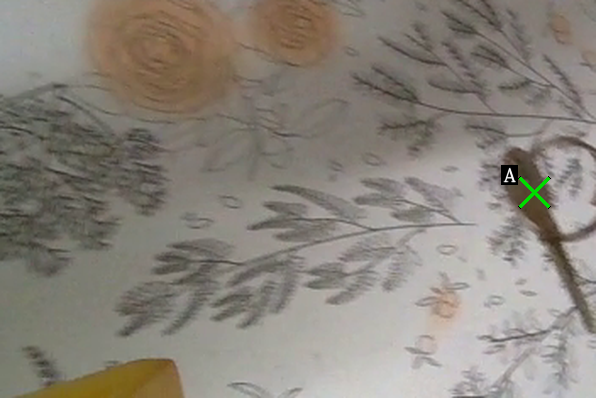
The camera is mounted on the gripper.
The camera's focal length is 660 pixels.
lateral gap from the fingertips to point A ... 48 mm right.
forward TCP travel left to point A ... 137 mm.
